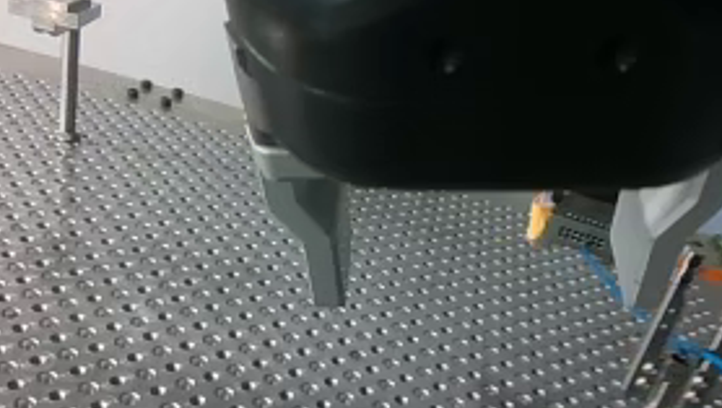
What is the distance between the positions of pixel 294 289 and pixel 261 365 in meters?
0.08

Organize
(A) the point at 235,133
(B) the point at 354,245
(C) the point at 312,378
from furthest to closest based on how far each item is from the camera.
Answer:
(A) the point at 235,133 → (B) the point at 354,245 → (C) the point at 312,378

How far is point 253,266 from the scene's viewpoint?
51.9 centimetres

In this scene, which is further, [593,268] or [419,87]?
[593,268]

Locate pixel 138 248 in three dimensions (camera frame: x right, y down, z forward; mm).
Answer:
(-139, 28, 512)

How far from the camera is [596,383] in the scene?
0.48m

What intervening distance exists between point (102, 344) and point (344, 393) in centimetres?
12.8

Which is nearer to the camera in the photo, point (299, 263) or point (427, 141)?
point (427, 141)

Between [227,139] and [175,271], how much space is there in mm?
220

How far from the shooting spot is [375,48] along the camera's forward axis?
0.259 feet

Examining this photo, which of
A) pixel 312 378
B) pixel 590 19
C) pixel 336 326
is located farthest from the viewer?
pixel 336 326

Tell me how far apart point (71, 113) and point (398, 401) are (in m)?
0.35

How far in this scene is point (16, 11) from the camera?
54.6 centimetres

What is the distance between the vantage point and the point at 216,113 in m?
0.74

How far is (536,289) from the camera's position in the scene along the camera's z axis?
572mm

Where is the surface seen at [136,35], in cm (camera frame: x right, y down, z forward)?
(-33.1, -24.9, 122.4)

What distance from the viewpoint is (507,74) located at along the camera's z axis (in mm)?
80

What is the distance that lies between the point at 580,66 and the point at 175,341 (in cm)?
38.7

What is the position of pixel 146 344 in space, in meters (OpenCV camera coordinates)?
(-0.113, 0.075, 0.428)

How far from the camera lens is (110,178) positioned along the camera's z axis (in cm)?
58.9

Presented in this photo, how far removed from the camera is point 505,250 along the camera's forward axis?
0.62 meters

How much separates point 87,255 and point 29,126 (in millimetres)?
193
